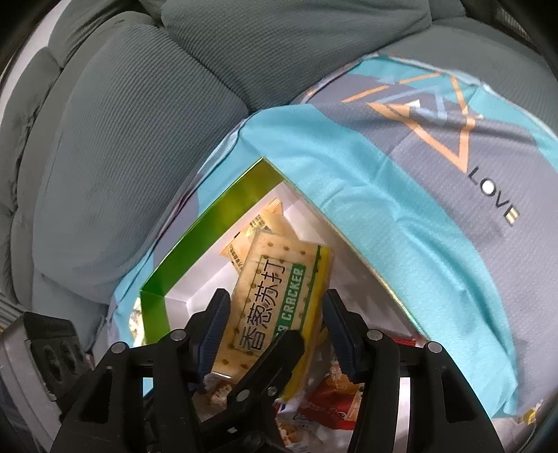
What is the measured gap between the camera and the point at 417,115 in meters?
0.149

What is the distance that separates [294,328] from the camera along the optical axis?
11.2 centimetres

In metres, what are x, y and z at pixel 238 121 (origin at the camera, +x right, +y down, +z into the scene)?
(-0.072, -0.216, 0.355)

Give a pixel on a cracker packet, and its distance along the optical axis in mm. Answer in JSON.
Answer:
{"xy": [279, 289], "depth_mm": 120}

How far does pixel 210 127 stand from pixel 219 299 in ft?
1.088

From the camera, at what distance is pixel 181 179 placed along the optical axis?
35.2cm

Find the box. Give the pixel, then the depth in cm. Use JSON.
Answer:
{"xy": [223, 209], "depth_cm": 18.7}

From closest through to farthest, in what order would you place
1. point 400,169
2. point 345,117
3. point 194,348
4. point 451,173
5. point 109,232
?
point 194,348
point 451,173
point 400,169
point 345,117
point 109,232

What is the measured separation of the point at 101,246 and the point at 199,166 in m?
0.273

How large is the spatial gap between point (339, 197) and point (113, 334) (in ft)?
2.110

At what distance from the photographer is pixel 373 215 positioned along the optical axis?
184mm

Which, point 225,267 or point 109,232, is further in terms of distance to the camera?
point 109,232

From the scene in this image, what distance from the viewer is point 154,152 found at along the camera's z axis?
0.979 ft

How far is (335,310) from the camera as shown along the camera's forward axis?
93 mm

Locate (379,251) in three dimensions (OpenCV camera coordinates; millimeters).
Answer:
(87, 11, 169)

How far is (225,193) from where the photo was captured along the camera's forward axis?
0.177 meters

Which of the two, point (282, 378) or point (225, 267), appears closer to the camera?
point (282, 378)

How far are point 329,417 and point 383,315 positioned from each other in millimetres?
85

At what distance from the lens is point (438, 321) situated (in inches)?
4.80
